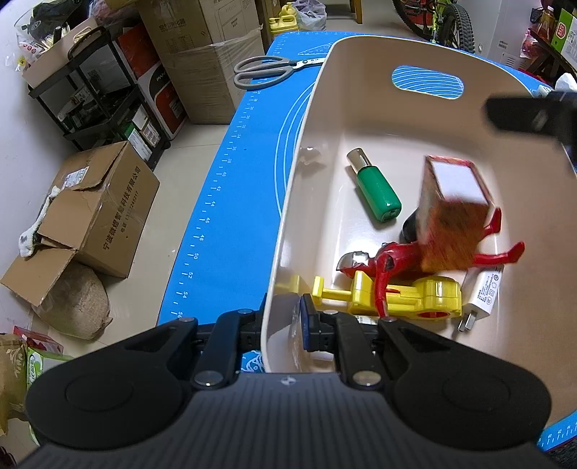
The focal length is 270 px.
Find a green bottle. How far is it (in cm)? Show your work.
Position in the image: (377, 189)
Endpoints: (360, 191), (385, 177)
Apparent size = √((385 - 360)² + (191 - 177)²) = 29 px
True size ≈ 2.6 cm
Distance from the camera = focal length · true size / apparent size = 270 · 2.6 / 29 = 24.2 cm
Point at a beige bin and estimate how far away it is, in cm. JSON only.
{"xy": [324, 90], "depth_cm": 17.7}
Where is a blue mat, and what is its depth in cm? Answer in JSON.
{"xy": [230, 201], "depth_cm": 26.8}
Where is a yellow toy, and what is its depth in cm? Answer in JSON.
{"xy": [403, 297], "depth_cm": 17.1}
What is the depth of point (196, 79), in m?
0.812
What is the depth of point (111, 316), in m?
0.704
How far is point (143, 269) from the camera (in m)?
0.761
